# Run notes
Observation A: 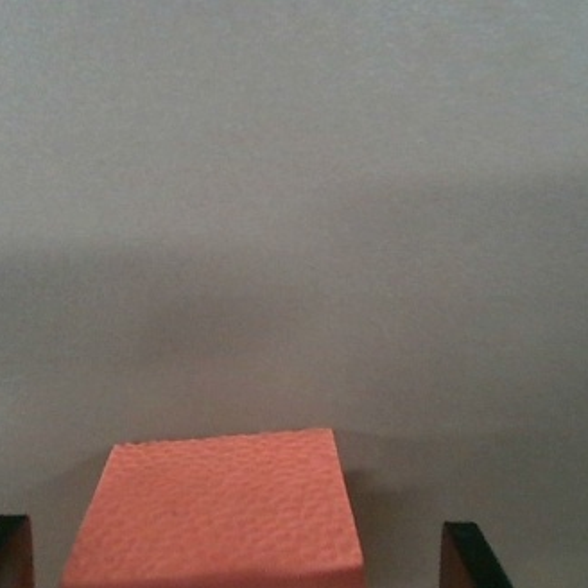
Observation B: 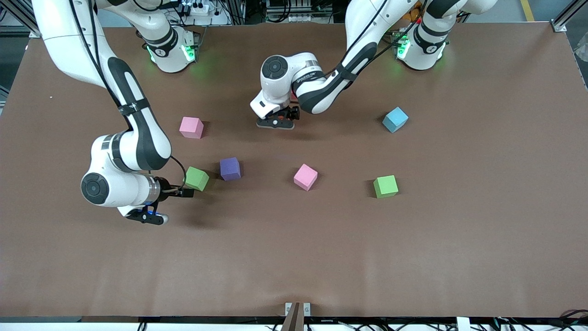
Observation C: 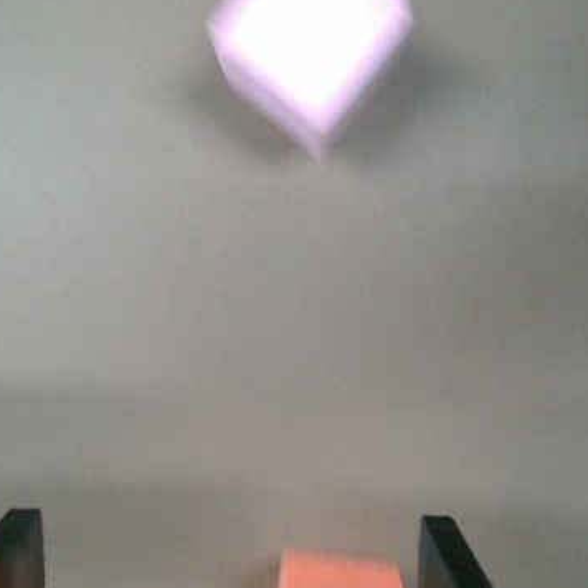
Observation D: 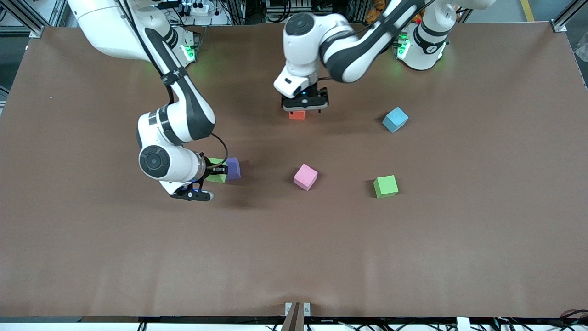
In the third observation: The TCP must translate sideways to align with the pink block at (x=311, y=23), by 2.6 centimeters right.
